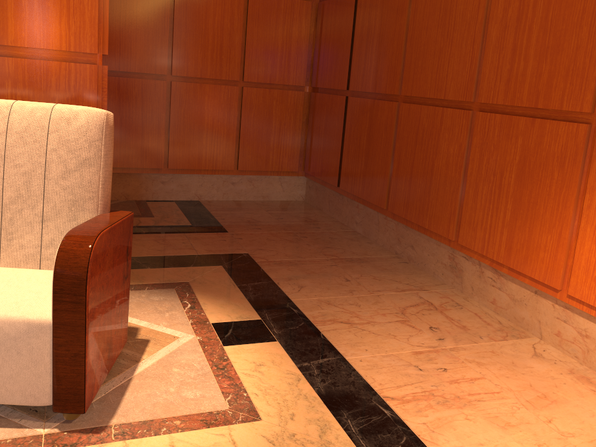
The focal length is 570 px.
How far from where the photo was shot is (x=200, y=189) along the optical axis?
5189mm

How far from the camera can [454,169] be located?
10.8ft

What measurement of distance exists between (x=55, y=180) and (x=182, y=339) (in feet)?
2.82

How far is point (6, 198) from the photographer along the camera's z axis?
2.07 m

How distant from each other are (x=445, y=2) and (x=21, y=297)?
2781 mm

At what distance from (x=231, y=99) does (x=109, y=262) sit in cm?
331

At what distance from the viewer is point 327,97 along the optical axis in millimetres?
4924

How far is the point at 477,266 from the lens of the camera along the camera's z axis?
3.22m

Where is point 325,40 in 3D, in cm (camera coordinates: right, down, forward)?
(24, -160, 494)

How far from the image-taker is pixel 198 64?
191 inches

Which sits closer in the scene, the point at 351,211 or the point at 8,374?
the point at 8,374

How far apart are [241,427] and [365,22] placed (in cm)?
329

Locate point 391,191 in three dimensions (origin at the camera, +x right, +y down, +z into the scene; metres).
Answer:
(0.65, -0.22, 3.97)

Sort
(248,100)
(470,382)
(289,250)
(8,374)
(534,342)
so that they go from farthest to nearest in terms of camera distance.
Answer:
(248,100) > (289,250) > (534,342) > (470,382) > (8,374)

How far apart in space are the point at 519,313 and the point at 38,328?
224cm

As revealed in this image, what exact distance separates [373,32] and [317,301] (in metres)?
2.19

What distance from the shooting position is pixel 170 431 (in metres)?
1.85

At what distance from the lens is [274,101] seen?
17.0ft

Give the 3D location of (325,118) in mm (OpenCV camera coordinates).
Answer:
(243, -922, 4971)

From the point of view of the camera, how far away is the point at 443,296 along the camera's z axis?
327 cm

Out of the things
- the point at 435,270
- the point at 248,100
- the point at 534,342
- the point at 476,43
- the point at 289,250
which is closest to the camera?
the point at 534,342

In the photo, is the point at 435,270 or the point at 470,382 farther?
the point at 435,270

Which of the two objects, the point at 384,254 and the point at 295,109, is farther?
the point at 295,109
